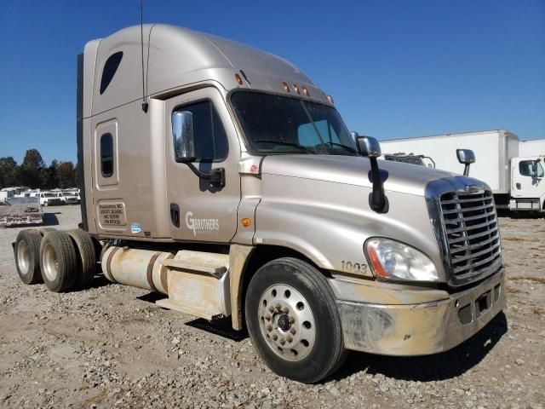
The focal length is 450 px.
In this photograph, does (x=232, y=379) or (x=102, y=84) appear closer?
(x=232, y=379)

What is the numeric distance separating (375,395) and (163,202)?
3031 mm

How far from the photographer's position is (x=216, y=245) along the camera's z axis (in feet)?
16.1

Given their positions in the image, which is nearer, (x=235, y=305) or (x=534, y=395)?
(x=534, y=395)

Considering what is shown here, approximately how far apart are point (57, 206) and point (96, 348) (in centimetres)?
4654

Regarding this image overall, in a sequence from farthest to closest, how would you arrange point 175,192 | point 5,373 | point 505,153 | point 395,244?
point 505,153, point 175,192, point 5,373, point 395,244

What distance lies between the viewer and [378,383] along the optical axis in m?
3.77

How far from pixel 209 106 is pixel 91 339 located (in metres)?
2.91

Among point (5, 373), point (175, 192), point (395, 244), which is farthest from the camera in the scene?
point (175, 192)

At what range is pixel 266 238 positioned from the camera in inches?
154

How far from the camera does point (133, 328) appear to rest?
213 inches

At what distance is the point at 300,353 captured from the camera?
3.73 meters

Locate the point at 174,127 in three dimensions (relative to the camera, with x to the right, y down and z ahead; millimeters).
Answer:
(-951, -745, 4332)

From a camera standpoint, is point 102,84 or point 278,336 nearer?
point 278,336

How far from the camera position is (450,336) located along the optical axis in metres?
3.35

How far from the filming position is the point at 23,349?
4.73 metres

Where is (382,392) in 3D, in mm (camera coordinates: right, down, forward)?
(897, 1527, 3643)

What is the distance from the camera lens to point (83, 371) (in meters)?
4.16

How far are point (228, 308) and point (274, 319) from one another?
69cm

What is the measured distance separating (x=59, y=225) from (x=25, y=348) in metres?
18.9

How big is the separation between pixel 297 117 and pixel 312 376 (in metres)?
2.62

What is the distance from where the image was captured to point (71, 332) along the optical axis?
5.28 m

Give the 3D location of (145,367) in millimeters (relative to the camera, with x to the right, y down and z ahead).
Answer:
(-1203, 1541, 4234)
